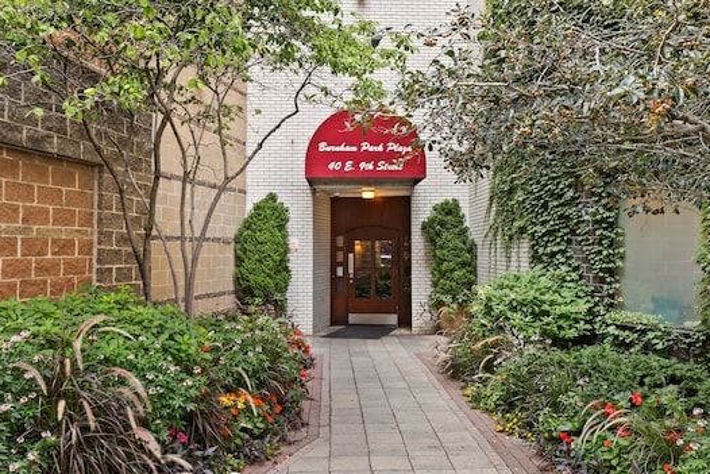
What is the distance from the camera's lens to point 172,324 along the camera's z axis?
16.1 ft

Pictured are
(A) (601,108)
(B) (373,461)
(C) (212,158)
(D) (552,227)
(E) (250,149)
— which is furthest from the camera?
(E) (250,149)

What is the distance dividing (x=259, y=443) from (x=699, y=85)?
4086 millimetres

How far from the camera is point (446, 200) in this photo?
12.6m

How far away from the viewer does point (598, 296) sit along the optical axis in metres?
7.57

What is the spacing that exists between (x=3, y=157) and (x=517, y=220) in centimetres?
662

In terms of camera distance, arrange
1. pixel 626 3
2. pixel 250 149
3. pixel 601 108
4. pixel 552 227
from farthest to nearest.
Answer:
1. pixel 250 149
2. pixel 552 227
3. pixel 626 3
4. pixel 601 108

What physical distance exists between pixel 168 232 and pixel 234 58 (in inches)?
159

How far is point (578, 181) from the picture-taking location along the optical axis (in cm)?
779

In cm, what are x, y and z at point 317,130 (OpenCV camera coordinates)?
(-71, -205, 1180)

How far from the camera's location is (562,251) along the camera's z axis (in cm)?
810

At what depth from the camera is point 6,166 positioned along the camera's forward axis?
536 centimetres

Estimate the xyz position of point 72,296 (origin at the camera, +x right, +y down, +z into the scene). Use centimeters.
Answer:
(-257, 54, 565)

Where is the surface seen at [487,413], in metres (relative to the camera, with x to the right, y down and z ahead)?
(1.43, 1.89, 6.65)

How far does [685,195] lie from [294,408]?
394 centimetres

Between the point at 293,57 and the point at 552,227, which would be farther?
the point at 552,227

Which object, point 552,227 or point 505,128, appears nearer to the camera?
point 505,128

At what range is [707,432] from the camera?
13.0 ft

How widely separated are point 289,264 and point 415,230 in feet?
8.78

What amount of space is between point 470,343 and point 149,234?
4309 millimetres

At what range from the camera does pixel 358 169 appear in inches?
457

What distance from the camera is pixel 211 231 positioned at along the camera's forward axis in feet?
34.6

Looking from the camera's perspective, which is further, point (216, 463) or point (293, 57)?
point (293, 57)
